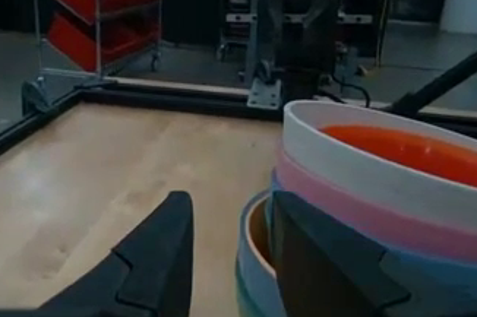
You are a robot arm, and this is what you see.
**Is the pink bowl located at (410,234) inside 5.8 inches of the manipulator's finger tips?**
yes

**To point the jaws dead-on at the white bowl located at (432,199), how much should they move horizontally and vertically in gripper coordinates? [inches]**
3.3 inches to the right; 1.3 inches down

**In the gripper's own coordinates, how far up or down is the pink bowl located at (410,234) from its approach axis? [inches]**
1.9 inches down

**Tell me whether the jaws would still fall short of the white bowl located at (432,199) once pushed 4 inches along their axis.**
no

